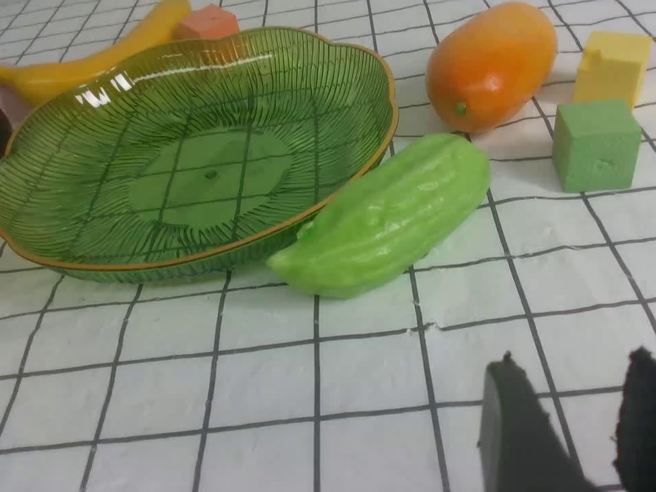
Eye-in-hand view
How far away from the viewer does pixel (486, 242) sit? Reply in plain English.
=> The photo places pixel (486, 242) at a depth of 31.2 cm.
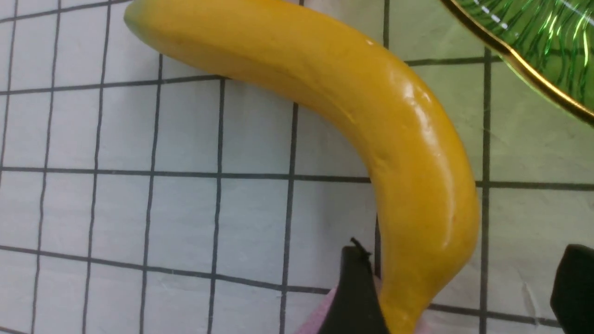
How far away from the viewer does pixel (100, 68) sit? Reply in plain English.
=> The photo places pixel (100, 68) at a depth of 25.9 cm.
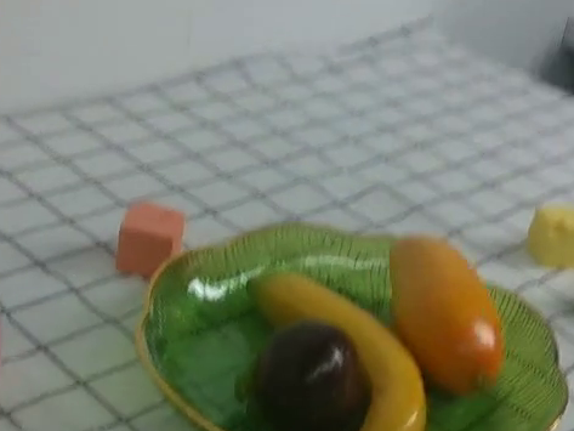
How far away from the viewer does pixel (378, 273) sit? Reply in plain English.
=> The photo places pixel (378, 273) at a depth of 70.8 cm.
